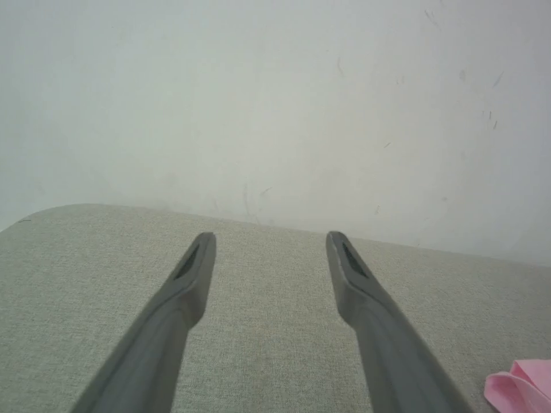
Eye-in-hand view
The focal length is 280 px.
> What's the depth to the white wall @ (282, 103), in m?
about 0.463 m
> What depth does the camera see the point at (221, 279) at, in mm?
about 287 mm
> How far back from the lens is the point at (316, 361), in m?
about 0.218 m
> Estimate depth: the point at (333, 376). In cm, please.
about 20.9 cm
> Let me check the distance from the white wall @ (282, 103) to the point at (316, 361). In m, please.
about 0.380 m
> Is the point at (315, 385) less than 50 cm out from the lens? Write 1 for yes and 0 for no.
1
